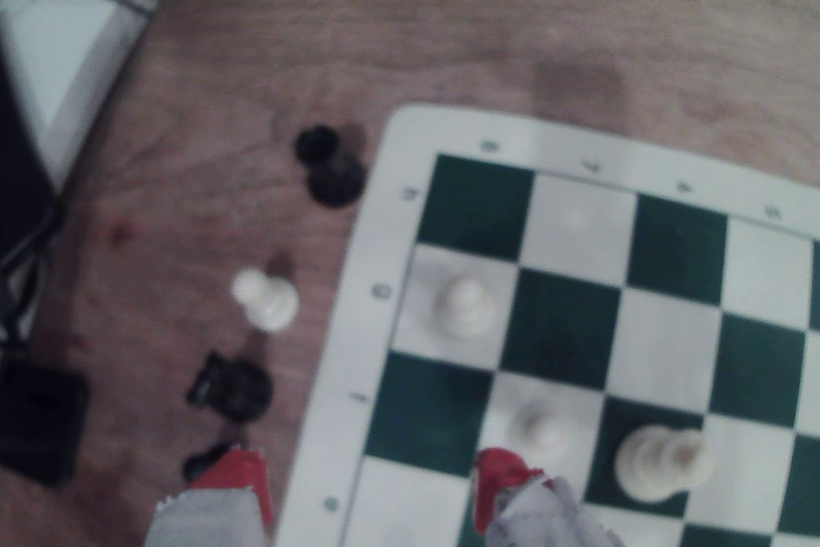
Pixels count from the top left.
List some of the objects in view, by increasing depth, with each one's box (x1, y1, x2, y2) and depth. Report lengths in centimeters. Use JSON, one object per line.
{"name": "white chess pawn", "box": [615, 425, 715, 503], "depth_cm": 18.5}
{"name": "white chess pawn", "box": [511, 402, 567, 463], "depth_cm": 20.4}
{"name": "black chess piece", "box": [182, 443, 233, 483], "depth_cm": 21.2}
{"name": "black chess piece", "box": [186, 352, 273, 424], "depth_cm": 23.0}
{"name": "white chess pawn", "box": [435, 276, 497, 338], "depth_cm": 23.6}
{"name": "white chess pawn", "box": [232, 268, 299, 333], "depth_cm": 24.2}
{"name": "black chess piece", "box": [295, 125, 366, 208], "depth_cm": 24.4}

